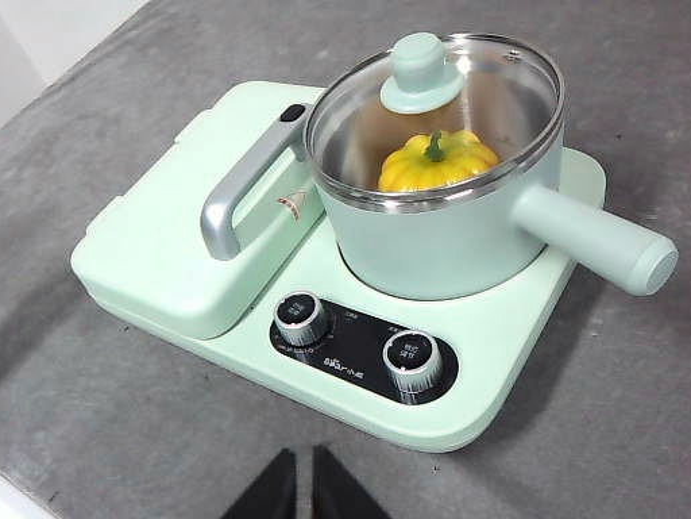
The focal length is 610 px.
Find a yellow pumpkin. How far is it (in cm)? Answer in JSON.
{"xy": [437, 162], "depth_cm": 39.9}
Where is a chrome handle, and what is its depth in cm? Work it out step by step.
Position in the image: (243, 181)
Edges: (207, 246), (311, 104)
Size in the image = √((311 − 207)² + (246 − 104)²) = 176 px
True size ≈ 13.3 cm
Depth = focal length × true size / size in the image = 610 × 13.3 / 176 = 46.1 cm
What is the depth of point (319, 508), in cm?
10.2
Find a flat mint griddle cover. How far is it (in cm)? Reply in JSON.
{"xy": [176, 238], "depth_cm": 46.5}
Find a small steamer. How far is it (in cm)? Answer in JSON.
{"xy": [439, 215], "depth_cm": 33.9}
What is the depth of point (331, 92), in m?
0.41
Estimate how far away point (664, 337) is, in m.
0.40
